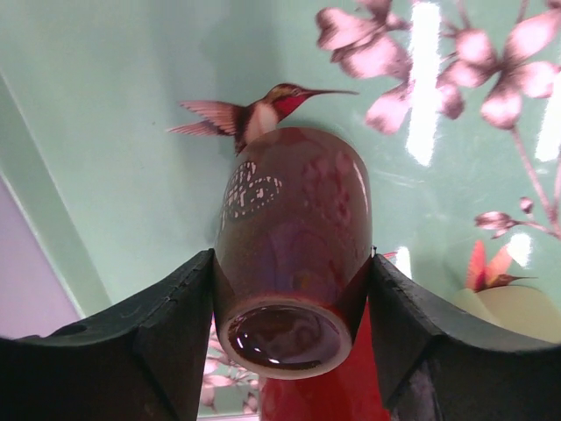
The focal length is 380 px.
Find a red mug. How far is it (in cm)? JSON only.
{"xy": [293, 247], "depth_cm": 11.3}
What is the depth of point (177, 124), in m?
0.170
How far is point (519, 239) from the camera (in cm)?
21.2
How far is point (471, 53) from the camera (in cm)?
15.7
